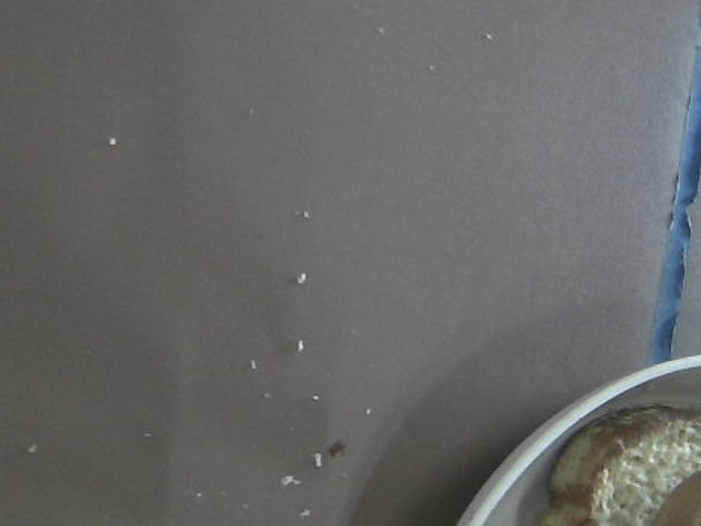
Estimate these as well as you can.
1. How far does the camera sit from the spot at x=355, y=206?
It's roughly 8 inches from the lens.
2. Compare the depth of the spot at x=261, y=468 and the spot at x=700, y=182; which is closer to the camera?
The spot at x=261, y=468, I think.
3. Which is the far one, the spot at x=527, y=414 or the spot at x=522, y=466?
I think the spot at x=527, y=414.
